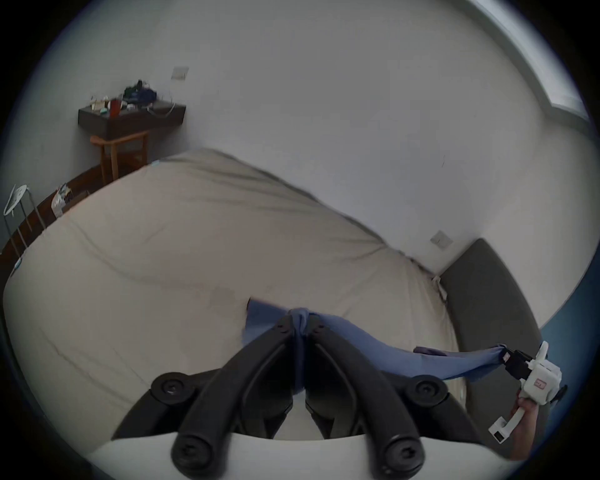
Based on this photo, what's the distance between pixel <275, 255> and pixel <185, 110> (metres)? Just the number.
1.225
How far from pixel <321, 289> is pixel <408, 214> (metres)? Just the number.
0.787
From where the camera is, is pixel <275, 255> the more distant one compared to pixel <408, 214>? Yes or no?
no
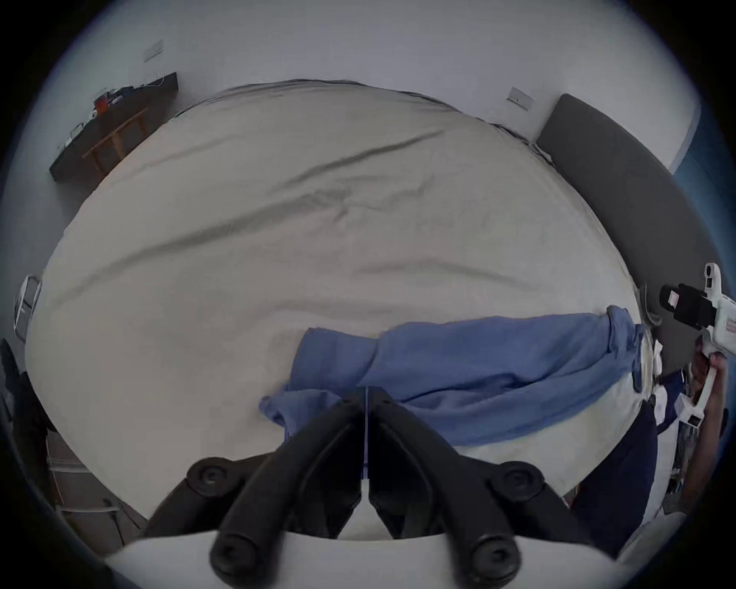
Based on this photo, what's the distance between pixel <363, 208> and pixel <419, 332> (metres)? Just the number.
0.166
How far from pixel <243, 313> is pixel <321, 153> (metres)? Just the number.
0.295
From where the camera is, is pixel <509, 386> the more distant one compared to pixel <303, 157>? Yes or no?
no
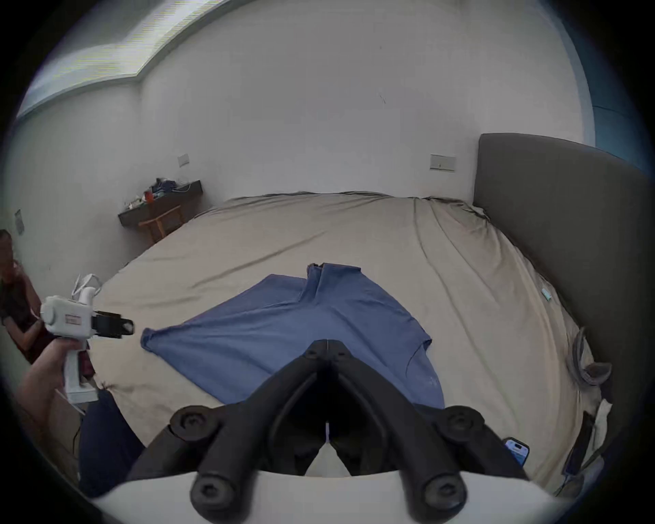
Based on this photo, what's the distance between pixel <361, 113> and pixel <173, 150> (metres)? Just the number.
1.808
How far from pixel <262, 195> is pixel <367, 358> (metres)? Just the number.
1.435
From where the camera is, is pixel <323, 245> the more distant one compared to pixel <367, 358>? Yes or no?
yes
